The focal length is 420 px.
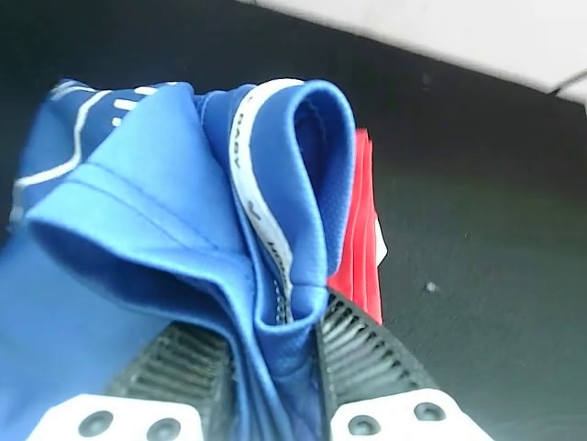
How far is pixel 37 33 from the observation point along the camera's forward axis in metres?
0.268

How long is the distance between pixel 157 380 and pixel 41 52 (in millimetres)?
262

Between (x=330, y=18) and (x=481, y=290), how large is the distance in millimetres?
252

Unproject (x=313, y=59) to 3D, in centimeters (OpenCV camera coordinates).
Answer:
(2.0, -12.4, 33.7)

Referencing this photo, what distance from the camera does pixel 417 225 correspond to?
33.4 cm

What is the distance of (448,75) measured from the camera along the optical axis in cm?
38.5

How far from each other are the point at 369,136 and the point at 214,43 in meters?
0.139

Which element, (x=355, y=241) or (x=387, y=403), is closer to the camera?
(x=387, y=403)

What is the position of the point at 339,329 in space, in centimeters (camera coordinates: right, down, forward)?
(1.2, 2.8, 10.0)

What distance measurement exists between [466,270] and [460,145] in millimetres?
111

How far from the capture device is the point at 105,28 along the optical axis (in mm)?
285

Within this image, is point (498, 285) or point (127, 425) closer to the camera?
point (127, 425)

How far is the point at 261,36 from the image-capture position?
1.070 ft

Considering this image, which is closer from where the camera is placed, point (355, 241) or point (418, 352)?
point (355, 241)

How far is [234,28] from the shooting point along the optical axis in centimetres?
32.0

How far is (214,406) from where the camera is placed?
0.266 feet

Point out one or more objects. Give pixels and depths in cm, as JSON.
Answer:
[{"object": "red shirt", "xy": [363, 239], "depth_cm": 22.2}]

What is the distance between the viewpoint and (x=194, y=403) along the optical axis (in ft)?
0.266
